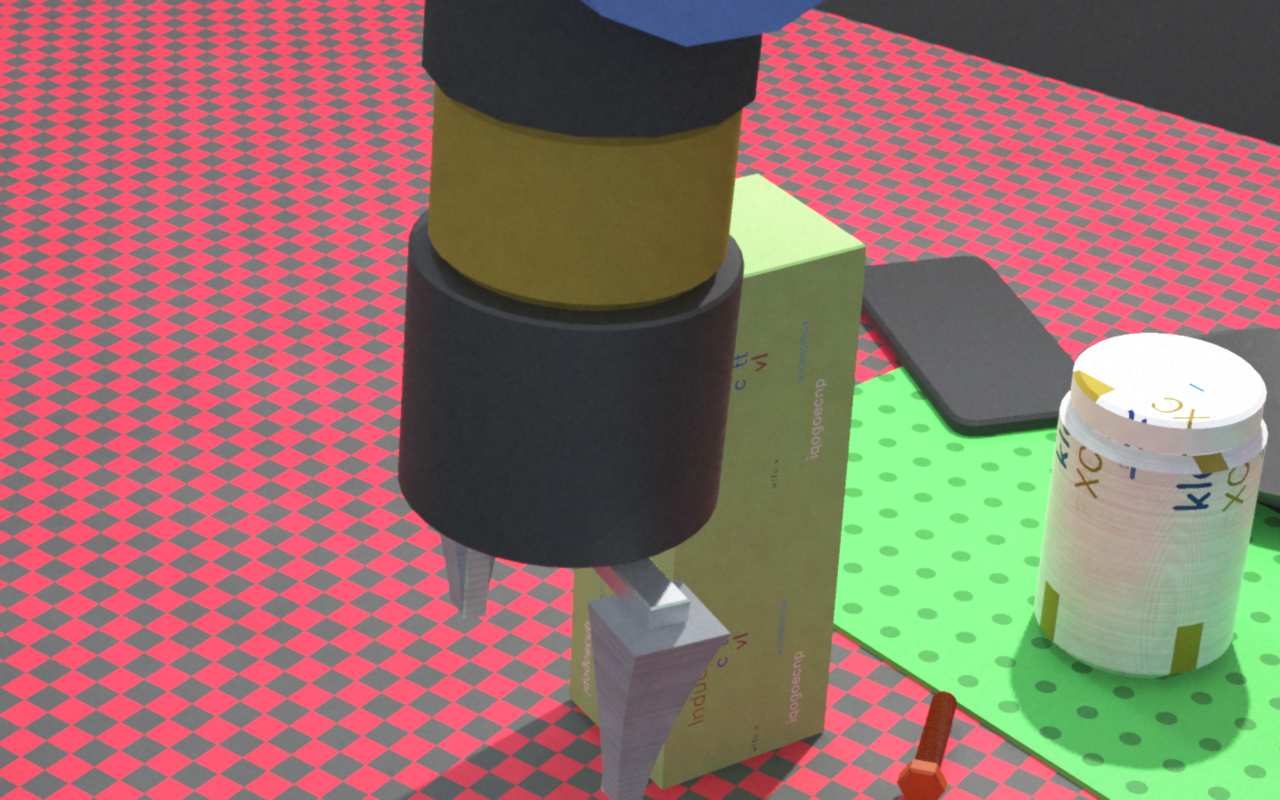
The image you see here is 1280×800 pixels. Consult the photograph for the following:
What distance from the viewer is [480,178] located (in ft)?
1.830

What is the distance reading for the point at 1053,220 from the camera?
4.766ft

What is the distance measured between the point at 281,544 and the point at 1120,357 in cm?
35.4

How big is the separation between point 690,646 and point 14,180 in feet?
3.092

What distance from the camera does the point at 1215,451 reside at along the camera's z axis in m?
1.033

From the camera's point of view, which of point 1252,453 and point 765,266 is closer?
point 765,266

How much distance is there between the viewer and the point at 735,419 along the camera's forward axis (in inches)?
37.41

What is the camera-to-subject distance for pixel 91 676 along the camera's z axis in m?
1.063

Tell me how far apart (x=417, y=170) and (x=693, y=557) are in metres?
0.555

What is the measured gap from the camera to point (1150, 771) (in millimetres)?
1032

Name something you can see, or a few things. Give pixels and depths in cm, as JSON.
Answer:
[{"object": "jar", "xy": [1151, 505], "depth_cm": 104.0}, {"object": "bolt", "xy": [930, 752], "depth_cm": 102.2}]

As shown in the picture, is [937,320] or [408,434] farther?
[937,320]

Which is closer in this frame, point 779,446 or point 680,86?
point 680,86

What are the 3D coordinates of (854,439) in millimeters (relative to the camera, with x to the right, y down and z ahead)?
(96, 18, 1239)

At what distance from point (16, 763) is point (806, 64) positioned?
769 millimetres

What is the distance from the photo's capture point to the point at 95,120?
4.975 feet

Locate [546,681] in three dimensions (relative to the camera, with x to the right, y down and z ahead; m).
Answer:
(-0.036, 0.109, 1.072)

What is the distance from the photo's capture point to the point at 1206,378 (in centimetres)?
105.6
